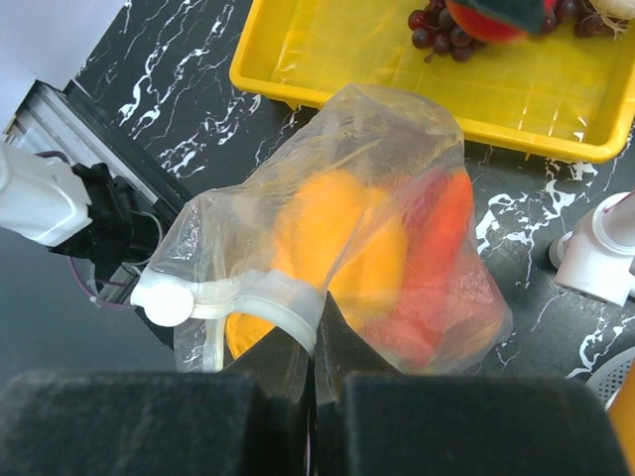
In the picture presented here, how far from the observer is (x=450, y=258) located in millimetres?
191

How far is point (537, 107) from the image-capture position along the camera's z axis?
41.0 cm

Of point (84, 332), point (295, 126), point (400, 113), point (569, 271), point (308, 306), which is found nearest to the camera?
point (308, 306)

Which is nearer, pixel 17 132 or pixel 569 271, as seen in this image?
pixel 569 271

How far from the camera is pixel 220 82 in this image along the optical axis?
537 millimetres

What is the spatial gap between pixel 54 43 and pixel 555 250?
2.311 feet

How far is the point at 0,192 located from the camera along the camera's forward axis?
31.9cm

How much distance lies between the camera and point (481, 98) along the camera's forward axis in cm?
42.9

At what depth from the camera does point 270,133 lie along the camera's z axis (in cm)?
50.4

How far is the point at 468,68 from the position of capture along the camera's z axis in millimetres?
437

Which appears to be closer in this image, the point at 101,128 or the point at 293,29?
the point at 293,29

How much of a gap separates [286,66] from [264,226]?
1.359ft

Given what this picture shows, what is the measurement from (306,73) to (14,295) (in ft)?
1.69

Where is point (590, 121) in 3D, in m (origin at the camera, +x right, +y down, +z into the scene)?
(0.252, -0.107, 0.393)

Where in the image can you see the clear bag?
(363, 218)

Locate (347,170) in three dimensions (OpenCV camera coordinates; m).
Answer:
(0.012, -0.027, 0.173)

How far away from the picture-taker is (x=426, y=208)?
0.610 ft

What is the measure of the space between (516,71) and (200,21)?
15.44 inches
